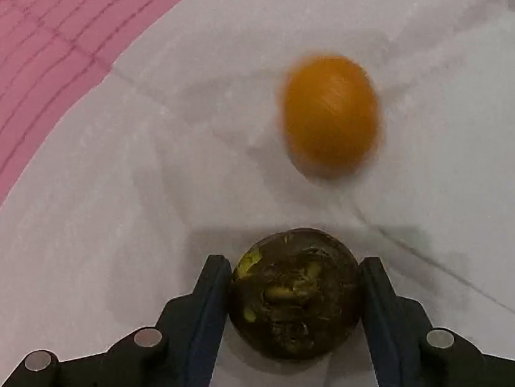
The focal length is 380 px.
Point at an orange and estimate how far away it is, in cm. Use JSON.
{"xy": [329, 96], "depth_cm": 11.5}
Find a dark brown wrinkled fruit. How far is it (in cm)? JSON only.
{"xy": [295, 296], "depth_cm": 9.3}
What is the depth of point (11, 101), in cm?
15.7
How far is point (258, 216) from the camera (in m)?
0.136
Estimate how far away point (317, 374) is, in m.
0.118
